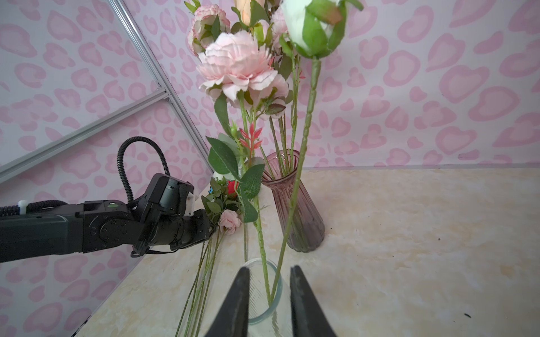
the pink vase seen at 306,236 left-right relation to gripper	right
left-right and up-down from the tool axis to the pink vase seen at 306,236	right by 8.7 centimeters, down by 22.0 centimeters
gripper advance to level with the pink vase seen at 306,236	24.3 centimeters
